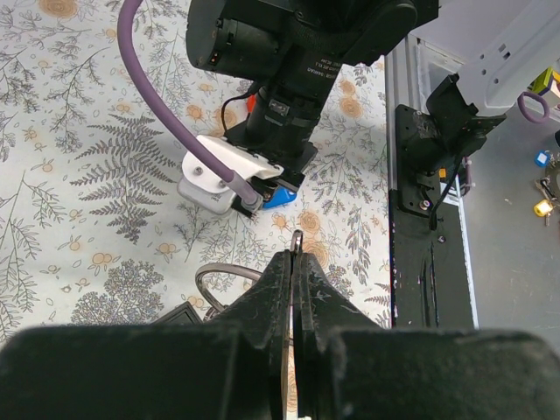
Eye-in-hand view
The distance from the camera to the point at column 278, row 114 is 307 mm.
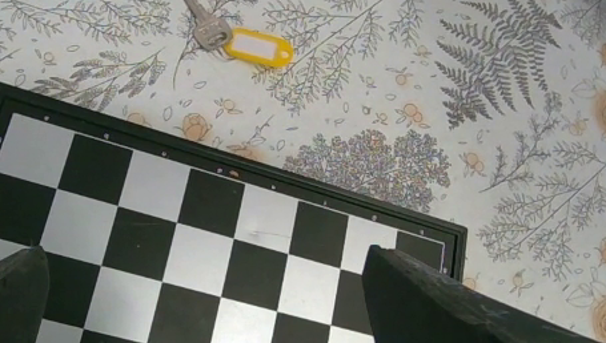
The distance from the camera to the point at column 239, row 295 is 332 mm.
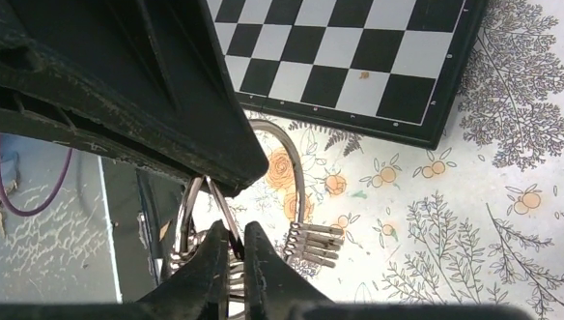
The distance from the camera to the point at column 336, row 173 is 358 mm.
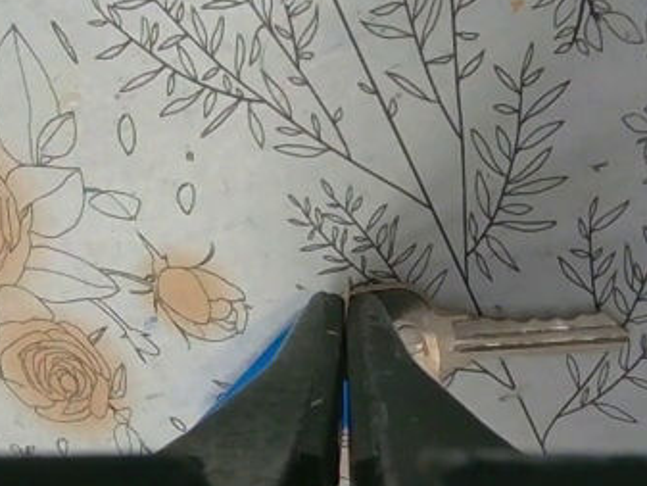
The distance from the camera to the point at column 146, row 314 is 167 mm.
